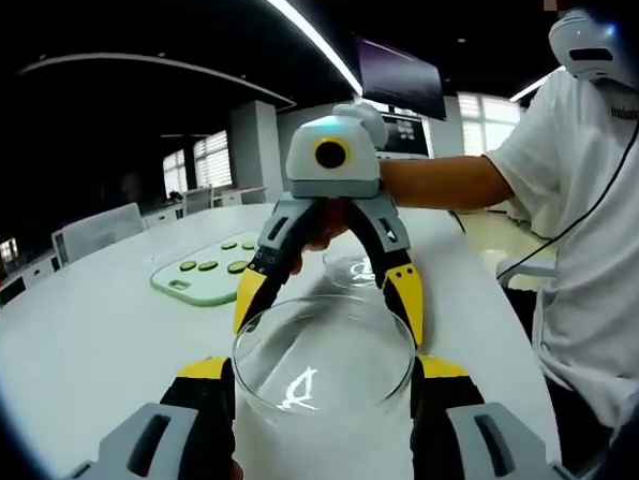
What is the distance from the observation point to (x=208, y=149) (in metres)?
4.58

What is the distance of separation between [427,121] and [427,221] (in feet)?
14.71

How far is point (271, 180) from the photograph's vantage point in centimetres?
446.4

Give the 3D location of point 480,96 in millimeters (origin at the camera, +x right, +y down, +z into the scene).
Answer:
(3330, -3038, 3085)

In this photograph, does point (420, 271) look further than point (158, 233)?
No

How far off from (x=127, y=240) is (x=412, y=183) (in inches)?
40.91

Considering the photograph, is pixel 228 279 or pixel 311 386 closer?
pixel 311 386

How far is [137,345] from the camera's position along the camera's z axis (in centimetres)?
14.3

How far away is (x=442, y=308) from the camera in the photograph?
173 millimetres

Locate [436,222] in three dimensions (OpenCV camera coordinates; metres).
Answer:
(0.263, -0.040, 0.459)

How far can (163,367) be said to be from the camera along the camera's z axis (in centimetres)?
12.3

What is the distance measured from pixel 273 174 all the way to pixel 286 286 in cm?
458.6

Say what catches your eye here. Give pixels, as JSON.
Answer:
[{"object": "clear lid", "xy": [323, 363]}]

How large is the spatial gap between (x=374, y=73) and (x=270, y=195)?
3.89m

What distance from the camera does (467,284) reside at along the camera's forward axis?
204 millimetres

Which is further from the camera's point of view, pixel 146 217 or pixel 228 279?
pixel 146 217

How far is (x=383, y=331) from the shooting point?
0.452 feet

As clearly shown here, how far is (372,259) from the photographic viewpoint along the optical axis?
0.18 metres
